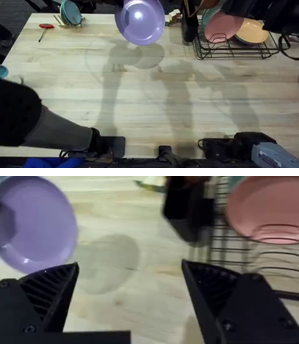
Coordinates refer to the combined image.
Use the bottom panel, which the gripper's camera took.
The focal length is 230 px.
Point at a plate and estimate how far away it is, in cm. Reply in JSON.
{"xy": [37, 229], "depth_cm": 40.6}
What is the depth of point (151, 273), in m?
0.520
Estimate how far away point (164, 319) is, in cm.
46.5
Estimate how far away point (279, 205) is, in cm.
40.0
